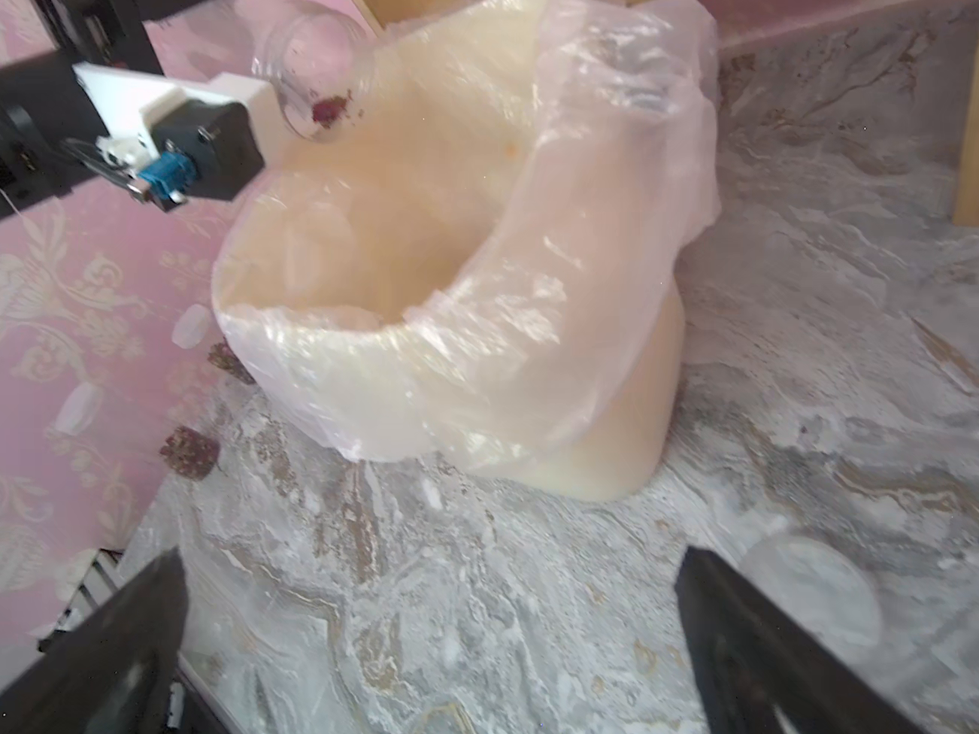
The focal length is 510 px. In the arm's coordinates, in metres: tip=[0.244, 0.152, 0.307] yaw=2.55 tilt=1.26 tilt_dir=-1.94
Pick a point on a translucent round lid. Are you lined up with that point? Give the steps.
Translucent round lid: at (811, 594)
Spot straight below the gripper: (731, 716)
Error right in the picture ≈ 0.060 m
Error up in the picture ≈ 0.049 m
Picture right, in the arm's axes = (cos(yaw), sin(yaw)) = (cos(2.55), sin(2.55)) = (-0.830, 0.558)
Picture up, in the arm's axes = (-sin(yaw), cos(yaw)) = (-0.558, -0.830)
Move = error right × picture right + error up × picture up = 0.060 × (-0.830, 0.558) + 0.049 × (-0.558, -0.830) = (-0.077, -0.007) m
New position = tip + move = (0.244, 0.152) + (-0.077, -0.007) = (0.167, 0.145) m
Distance to move = √((-0.077)² + (-0.007)²) = 0.077 m
Lined up (within 0.02 m)? 0.077 ≥ 0.02, so no
